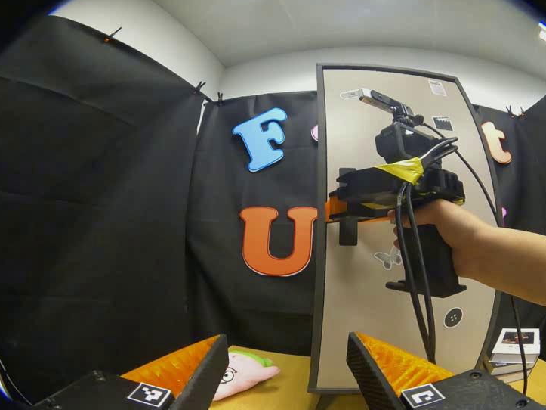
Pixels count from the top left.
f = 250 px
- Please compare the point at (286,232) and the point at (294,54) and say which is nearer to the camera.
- The point at (286,232)
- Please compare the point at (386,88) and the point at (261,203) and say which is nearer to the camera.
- The point at (386,88)
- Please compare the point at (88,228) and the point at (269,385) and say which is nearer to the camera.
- The point at (269,385)
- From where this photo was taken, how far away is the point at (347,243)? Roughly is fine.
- 0.41 m
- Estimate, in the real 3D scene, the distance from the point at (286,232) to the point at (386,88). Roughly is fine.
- 0.67 m
